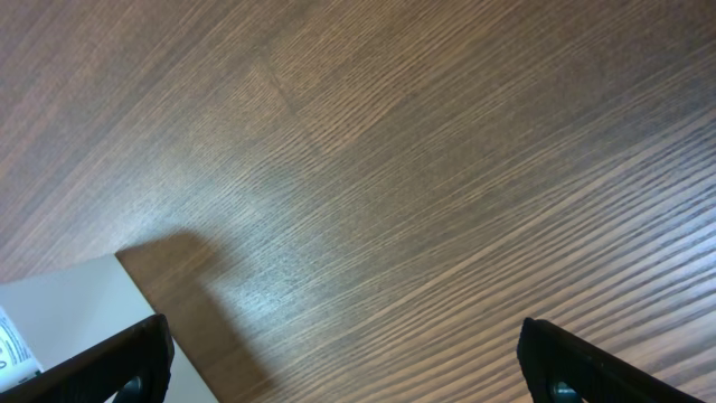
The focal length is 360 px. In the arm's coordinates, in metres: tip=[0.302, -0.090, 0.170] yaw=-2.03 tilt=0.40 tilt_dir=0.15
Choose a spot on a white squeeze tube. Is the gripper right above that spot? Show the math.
White squeeze tube: pixel (20, 369)
Where the gripper would land: (414, 224)
Error right in the image: about -0.272 m
Error up in the image: about -0.106 m
Image right, in the arm's axes = (cos(yaw), sin(yaw)) = (cos(-2.03), sin(-2.03)) = (-0.443, -0.896)
Image up, in the arm's axes = (-sin(yaw), cos(yaw)) = (0.896, -0.443)
Move = error right * image right + error up * image up = -0.272 * (-0.443, -0.896) + (-0.106) * (0.896, -0.443) = (0.026, 0.291) m
New position = tip + move = (0.302, -0.090) + (0.026, 0.291) = (0.328, 0.201) m
Length of the move = sqrt(0.026^2 + 0.291^2) = 0.292 m
Lined up (within 0.02 m)? 0.292 >= 0.02, so no
